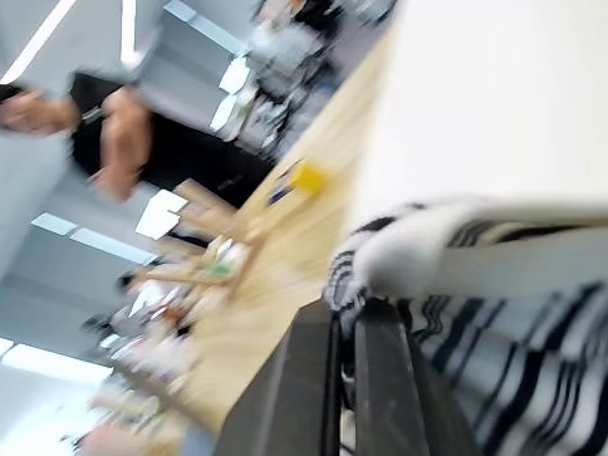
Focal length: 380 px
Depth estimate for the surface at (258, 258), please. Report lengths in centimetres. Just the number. 68.5
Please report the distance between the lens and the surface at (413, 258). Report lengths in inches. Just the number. 3.2
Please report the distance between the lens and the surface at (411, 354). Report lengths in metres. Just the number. 0.065
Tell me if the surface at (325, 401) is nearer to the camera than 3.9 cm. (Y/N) N
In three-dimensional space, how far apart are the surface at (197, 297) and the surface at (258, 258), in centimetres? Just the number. 31.9
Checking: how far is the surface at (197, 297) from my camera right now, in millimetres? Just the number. 927
